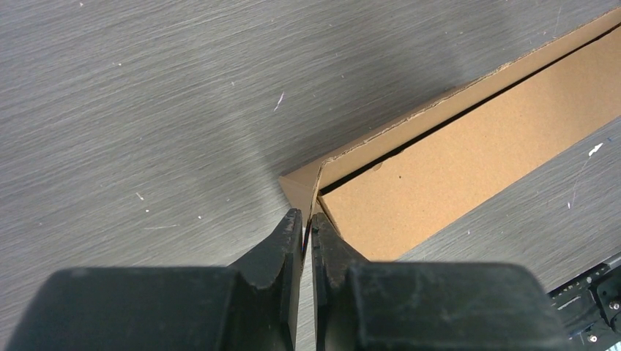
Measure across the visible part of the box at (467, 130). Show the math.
True span: about 7.5 cm
Edge pixels: (448, 92), (499, 192)
Apparent span = sqrt((499 - 448)^2 + (192 - 92)^2) = 112 px
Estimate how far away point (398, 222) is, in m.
0.19
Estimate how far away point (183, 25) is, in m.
0.35
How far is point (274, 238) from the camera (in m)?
0.10
